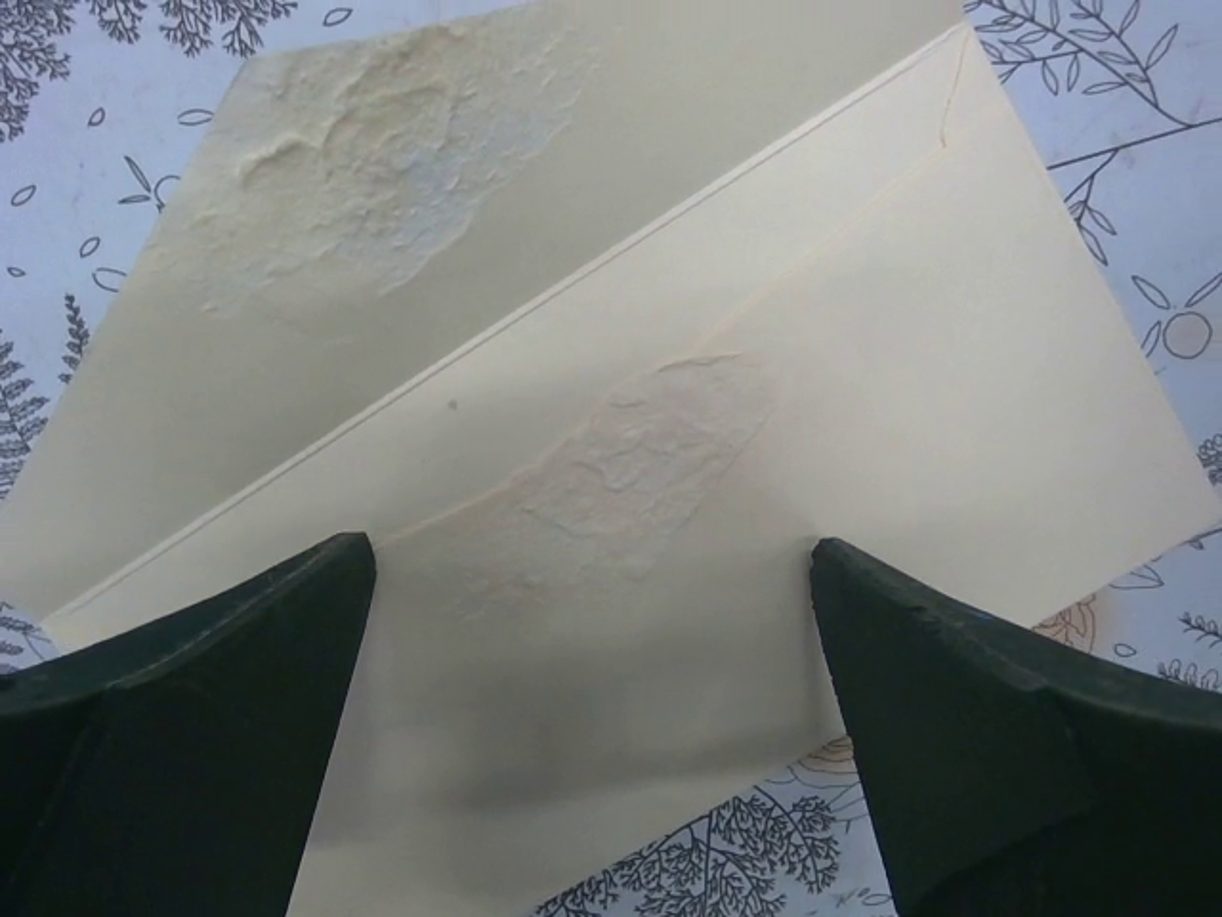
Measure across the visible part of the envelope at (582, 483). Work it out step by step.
Real size: about 16.9 cm
Opposite edges: (342, 45), (747, 784)
Size in pixels = sqrt((747 - 342)^2 + (784 - 45)^2) = 843 px
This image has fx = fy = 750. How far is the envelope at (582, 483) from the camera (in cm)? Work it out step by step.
Depth = focal length * real size / size in pixels = 750 * 16.9 / 843 = 15.0 cm
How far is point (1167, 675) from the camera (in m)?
0.156
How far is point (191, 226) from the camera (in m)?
0.144
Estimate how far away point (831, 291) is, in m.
0.144
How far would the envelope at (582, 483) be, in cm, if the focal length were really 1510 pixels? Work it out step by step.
Depth = focal length * real size / size in pixels = 1510 * 16.9 / 843 = 30.3 cm
